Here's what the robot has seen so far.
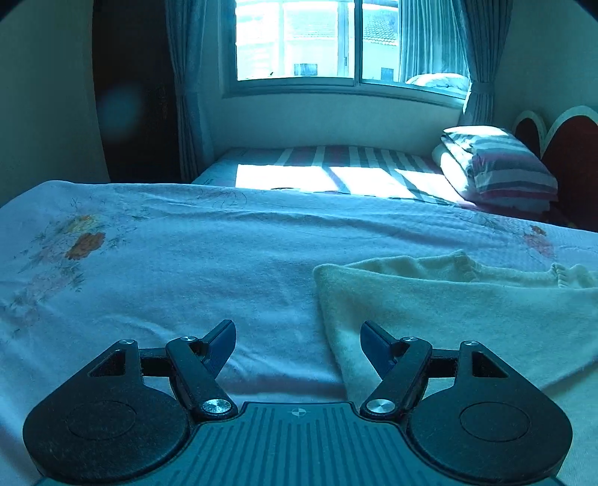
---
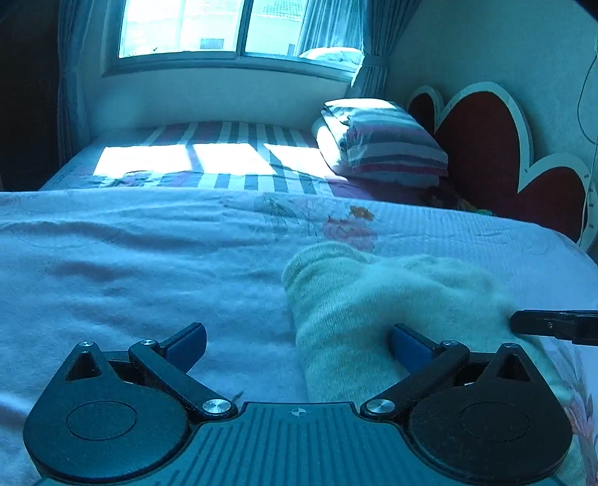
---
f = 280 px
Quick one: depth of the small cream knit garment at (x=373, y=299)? 5.8in
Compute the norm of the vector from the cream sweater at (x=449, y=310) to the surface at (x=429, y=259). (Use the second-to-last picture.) 2.4in
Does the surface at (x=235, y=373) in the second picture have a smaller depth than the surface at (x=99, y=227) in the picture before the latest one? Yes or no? Yes
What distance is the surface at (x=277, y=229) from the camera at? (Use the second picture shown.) 10.5in
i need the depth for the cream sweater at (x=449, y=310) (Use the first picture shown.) 7.9in
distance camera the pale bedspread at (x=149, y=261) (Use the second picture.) 7.9in
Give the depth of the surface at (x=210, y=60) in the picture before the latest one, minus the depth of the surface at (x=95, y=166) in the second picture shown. 20.3in
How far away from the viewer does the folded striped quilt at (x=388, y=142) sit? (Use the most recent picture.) 40.8in
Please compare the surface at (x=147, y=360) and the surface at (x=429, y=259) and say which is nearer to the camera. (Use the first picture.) The surface at (x=147, y=360)
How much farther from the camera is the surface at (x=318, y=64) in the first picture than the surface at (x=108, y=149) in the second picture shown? 17.5in
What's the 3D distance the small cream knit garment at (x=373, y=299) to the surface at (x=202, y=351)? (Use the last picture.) 3.7in
